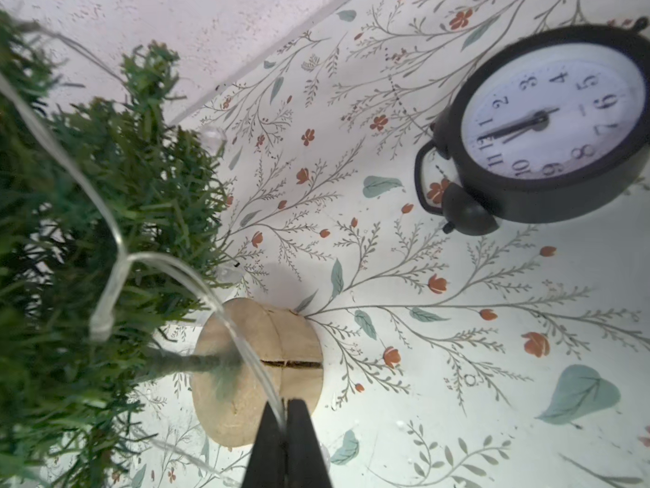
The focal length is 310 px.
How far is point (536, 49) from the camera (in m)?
0.165
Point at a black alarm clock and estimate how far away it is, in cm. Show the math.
Position in the image: (546, 131)
Endpoints: (508, 46), (578, 216)
Span in pixels = √((578 - 508)² + (216 - 46)²) = 184 px
Real span ≈ 9.4 cm
Distance from the camera = focal length · real span / span in pixels = 310 · 9.4 / 184 = 15.8 cm
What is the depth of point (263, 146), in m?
0.352
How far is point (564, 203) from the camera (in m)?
0.154
